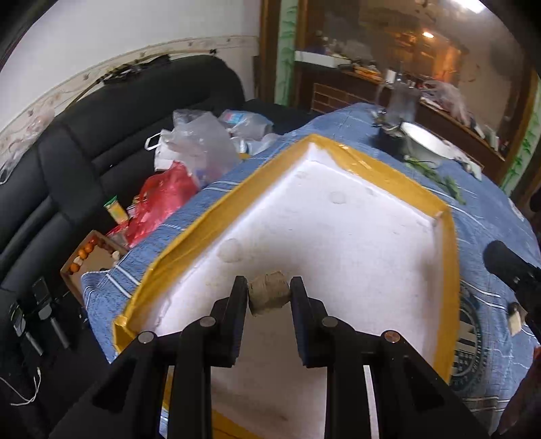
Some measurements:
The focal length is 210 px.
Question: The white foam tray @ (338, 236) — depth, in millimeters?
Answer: Roughly 207 mm.

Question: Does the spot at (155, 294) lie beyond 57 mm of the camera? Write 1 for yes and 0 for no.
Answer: 1

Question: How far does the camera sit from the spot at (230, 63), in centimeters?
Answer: 101.8 cm, roughly.

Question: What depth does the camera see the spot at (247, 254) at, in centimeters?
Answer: That's 18.2 cm.

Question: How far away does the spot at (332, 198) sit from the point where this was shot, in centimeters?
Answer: I'd estimate 24.3 cm.

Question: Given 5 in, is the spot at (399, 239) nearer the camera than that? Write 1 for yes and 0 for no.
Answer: 0

